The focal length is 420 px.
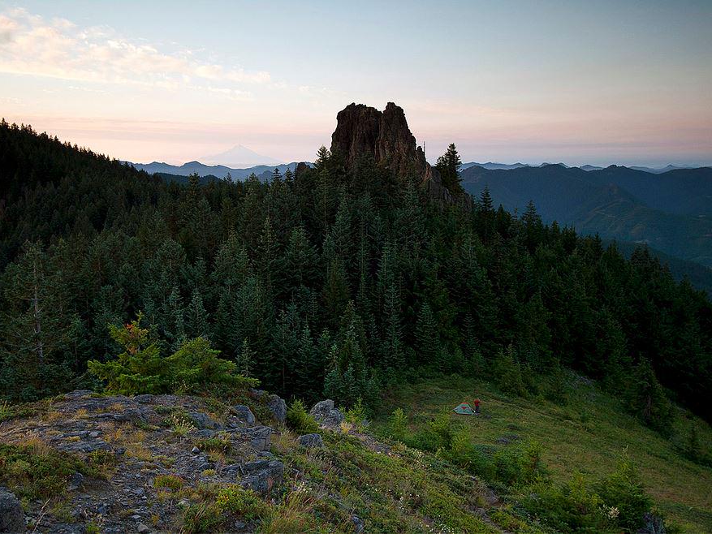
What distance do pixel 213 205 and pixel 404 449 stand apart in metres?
69.8

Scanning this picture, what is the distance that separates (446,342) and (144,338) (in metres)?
37.3

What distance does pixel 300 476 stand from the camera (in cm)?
1019

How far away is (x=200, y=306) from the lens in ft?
124

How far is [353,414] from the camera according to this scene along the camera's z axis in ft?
80.8

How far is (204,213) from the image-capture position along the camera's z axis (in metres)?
61.3

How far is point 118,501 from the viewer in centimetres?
730

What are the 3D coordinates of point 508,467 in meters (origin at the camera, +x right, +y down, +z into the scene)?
(6.45, 8.50, 17.99)

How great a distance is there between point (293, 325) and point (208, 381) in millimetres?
25946

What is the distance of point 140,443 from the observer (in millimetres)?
9754

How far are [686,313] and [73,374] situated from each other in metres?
87.7

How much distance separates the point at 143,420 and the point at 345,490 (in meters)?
5.65

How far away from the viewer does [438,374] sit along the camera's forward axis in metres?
43.5

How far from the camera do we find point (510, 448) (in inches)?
1008

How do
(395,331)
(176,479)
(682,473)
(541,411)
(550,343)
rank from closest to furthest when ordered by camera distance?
1. (176,479)
2. (682,473)
3. (541,411)
4. (395,331)
5. (550,343)

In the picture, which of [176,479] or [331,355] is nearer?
[176,479]

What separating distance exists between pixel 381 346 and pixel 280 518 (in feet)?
119

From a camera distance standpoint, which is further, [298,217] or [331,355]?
[298,217]

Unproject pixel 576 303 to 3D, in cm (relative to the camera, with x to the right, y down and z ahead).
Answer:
(3032, 497, 5883)

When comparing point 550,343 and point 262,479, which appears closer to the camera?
point 262,479

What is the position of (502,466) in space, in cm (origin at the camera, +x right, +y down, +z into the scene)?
(628, 857, 1828)

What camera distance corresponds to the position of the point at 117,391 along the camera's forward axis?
1427cm

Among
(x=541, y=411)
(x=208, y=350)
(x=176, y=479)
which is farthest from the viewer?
(x=541, y=411)
